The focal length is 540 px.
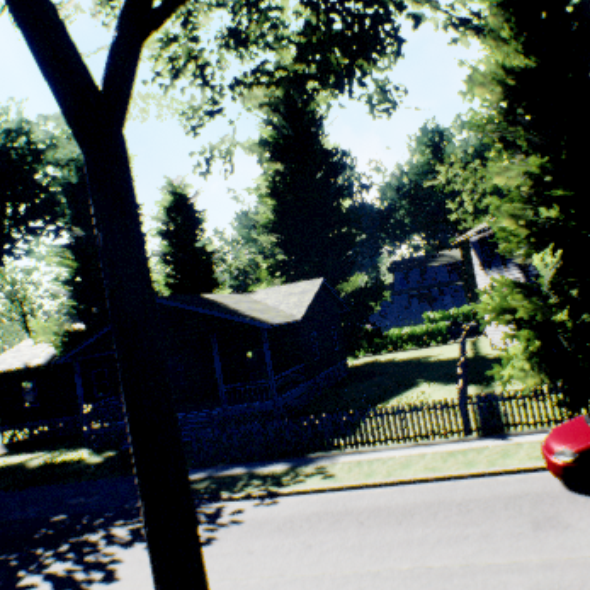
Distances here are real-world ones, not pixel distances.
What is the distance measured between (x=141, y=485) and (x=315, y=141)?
138ft

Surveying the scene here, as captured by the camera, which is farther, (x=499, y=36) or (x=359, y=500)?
(x=499, y=36)

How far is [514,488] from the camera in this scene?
40.0ft

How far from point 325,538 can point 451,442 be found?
631 cm

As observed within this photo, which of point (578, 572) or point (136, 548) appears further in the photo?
point (136, 548)

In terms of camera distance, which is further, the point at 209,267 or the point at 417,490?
the point at 209,267

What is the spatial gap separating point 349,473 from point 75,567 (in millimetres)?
6938

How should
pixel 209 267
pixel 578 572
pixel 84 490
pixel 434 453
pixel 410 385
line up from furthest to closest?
1. pixel 209 267
2. pixel 410 385
3. pixel 84 490
4. pixel 434 453
5. pixel 578 572

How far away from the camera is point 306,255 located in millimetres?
42216

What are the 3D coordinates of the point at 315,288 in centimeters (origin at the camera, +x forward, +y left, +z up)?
(3280, -134, 47)

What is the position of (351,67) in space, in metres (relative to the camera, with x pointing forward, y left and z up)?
(5.45, -0.59, 2.35)

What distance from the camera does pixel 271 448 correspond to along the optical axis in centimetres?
2071

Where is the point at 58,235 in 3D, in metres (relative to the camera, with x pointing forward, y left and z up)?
(33.42, 13.93, 3.63)

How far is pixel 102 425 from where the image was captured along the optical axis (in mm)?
27440

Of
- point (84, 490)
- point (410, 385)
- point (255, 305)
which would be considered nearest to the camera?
point (84, 490)

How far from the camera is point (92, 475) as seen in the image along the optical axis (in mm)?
21748

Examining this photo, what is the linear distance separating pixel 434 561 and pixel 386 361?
108 ft

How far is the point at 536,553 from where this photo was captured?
921 cm

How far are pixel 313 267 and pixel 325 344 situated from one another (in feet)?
22.9

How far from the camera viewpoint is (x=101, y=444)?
27710 millimetres

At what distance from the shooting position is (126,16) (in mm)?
5167

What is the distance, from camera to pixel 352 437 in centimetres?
1984

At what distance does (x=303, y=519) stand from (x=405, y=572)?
12.6 ft
